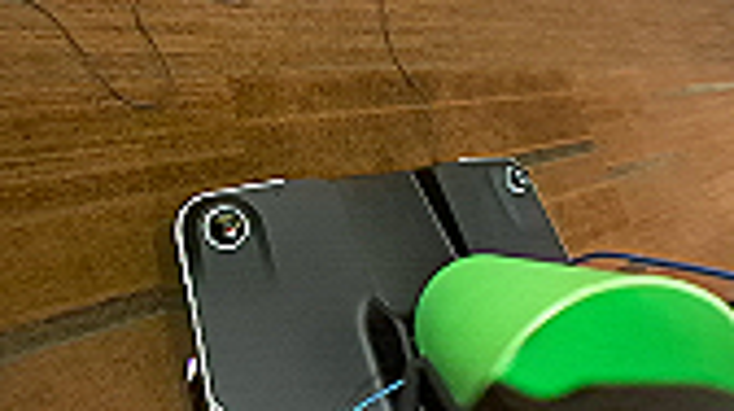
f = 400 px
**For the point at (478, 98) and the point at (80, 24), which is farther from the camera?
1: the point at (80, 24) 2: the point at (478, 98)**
2

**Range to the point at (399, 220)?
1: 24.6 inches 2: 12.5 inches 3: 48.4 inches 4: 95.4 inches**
1

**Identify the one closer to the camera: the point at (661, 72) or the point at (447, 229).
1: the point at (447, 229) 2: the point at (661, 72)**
1

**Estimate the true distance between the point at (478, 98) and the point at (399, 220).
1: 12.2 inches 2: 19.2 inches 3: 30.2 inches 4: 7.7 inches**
3

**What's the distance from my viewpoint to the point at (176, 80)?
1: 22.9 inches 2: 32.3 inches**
2

